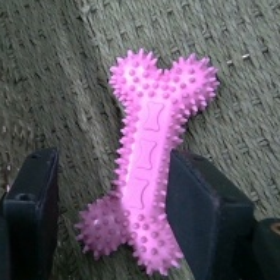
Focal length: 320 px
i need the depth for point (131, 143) about 169 millimeters
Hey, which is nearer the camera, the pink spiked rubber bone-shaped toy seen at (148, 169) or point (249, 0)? the pink spiked rubber bone-shaped toy seen at (148, 169)
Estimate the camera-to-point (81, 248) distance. about 188 millimeters
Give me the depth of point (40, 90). about 209 millimeters
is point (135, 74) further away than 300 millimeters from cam no
